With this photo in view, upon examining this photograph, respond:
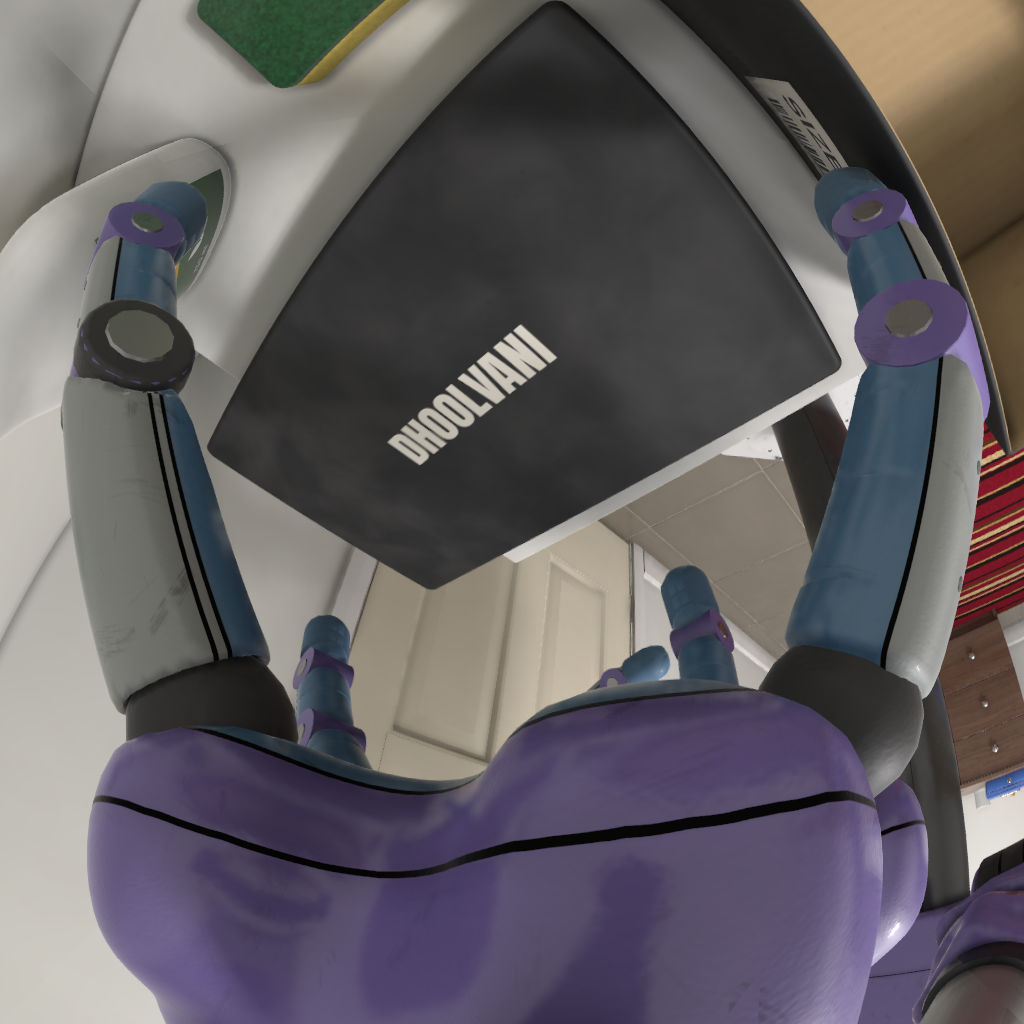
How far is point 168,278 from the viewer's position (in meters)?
0.079

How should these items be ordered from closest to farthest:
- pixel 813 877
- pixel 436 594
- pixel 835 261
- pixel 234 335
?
pixel 813 877 < pixel 835 261 < pixel 234 335 < pixel 436 594

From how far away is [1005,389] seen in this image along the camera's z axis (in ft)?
0.437

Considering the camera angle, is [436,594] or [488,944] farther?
[436,594]

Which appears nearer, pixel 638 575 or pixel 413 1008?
pixel 413 1008

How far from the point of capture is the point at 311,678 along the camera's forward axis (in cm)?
18.2

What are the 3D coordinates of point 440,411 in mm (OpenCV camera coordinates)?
(-36, -51, 257)

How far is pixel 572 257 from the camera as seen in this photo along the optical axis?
0.187m

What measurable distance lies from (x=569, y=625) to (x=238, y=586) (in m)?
1.249

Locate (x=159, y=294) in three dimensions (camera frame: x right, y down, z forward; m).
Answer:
(-0.065, -0.040, 0.074)

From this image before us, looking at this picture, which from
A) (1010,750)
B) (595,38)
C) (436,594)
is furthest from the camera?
(1010,750)

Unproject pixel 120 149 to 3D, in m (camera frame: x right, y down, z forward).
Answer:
(-0.213, -0.197, 0.173)

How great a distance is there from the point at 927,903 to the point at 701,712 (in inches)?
27.36

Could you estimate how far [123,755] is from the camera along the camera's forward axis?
0.123 ft

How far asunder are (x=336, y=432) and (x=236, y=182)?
15.0 centimetres

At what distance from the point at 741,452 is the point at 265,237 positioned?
1248 millimetres

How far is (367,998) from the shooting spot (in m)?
0.029

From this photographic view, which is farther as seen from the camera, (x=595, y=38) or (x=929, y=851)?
(x=929, y=851)

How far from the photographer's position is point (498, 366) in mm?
232

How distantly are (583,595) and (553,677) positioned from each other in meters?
0.282

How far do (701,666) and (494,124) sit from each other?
210mm

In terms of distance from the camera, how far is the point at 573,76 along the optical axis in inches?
5.19

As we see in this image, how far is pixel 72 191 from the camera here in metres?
0.118
